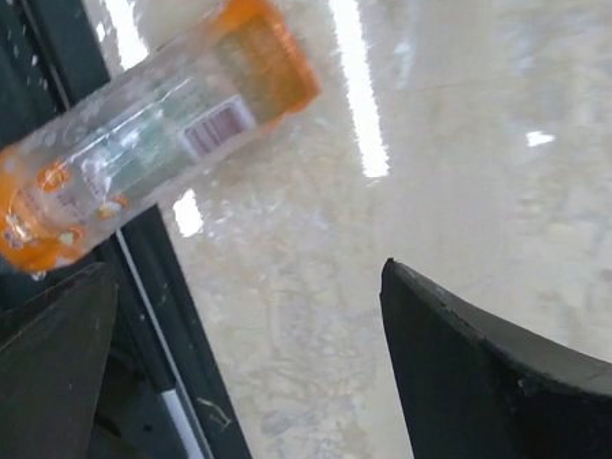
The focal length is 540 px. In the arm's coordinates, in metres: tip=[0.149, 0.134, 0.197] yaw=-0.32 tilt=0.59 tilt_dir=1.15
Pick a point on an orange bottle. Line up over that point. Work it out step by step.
Orange bottle: at (55, 195)
Where the gripper would land: (230, 153)
Error right in the image ≈ -0.081 m
Error up in the image ≈ -0.004 m
Image right, in the arm's axes = (cos(yaw), sin(yaw)) = (cos(-0.32), sin(-0.32)) = (0.949, -0.315)
Image up, in the arm's axes = (-sin(yaw), cos(yaw)) = (0.315, 0.949)
Move = error right · image right + error up · image up = -0.081 · (0.949, -0.315) + (-0.004) · (0.315, 0.949) = (-0.078, 0.022) m
Goal = tip + move = (0.149, 0.134) + (-0.078, 0.022) = (0.071, 0.156) m
Length of the move = √((-0.078)² + 0.022²) = 0.081 m
Lined up before the move (within 0.02 m)? 0.081 ≥ 0.02, so no
